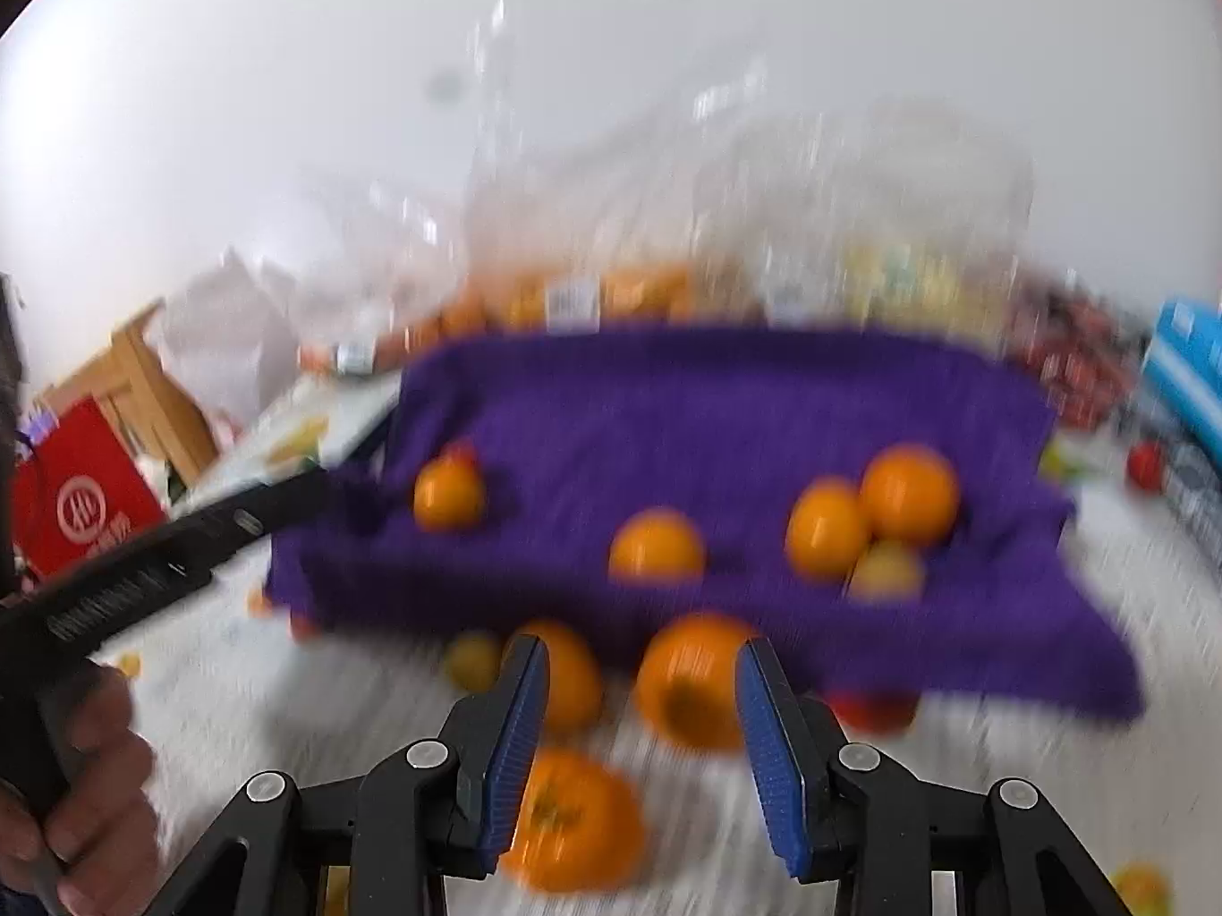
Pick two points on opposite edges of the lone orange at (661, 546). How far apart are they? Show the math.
Physical size ≈ 3.3 cm
Endpoints: (611, 546), (703, 546)
Size in the image = 703 − 611 = 92 px
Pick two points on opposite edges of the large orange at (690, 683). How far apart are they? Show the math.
Physical size ≈ 4.1 cm
Endpoints: (684, 751), (697, 615)
Size in the image = √((697 − 684)² + (751 − 615)²) = 137 px
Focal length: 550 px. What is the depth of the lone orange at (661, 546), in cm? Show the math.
Depth = focal length × physical size ÷ size in the image = 550 × 3.3 ÷ 92 = 19.7 cm
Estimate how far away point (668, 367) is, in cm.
32.9
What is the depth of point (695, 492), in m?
0.253
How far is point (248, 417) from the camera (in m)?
0.524
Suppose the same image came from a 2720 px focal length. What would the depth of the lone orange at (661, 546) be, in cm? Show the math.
Depth = focal length × physical size ÷ size in the image = 2720 × 3.3 ÷ 92 = 97.6 cm
